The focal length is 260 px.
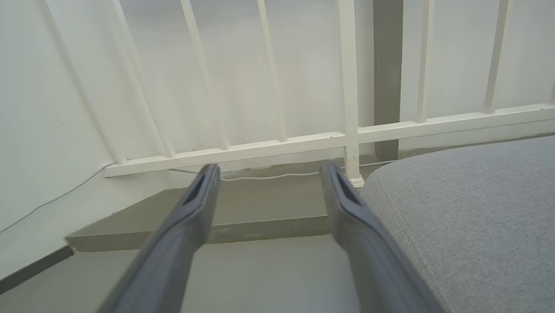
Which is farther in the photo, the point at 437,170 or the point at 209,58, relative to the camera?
the point at 209,58

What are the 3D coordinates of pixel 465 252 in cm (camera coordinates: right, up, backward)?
(18.6, -9.6, -26.3)

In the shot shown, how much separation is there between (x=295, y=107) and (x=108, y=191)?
0.726 meters

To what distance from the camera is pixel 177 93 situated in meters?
0.918

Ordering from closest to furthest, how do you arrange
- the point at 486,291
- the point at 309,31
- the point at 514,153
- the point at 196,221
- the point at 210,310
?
the point at 196,221 → the point at 486,291 → the point at 514,153 → the point at 210,310 → the point at 309,31

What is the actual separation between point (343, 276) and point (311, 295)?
0.091 metres

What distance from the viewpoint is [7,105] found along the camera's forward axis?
618mm

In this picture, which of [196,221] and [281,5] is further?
[281,5]

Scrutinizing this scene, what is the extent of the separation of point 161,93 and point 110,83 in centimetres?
17.2

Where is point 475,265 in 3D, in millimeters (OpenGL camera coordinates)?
(186, -102, -249)

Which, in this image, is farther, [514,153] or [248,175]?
[248,175]

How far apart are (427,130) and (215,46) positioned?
2.280 ft

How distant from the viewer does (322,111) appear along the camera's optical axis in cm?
93.2

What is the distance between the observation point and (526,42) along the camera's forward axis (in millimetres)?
647

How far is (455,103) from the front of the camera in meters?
0.814

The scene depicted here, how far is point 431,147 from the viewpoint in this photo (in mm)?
923

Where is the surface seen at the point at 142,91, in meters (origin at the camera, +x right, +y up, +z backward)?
(-0.386, 0.187, -0.700)

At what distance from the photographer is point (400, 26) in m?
0.759

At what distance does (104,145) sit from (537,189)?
1.009m

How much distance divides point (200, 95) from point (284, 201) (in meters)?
0.492

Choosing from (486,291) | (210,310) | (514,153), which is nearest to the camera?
(486,291)

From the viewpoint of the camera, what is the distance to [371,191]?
1.419 feet

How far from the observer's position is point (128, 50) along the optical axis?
656mm
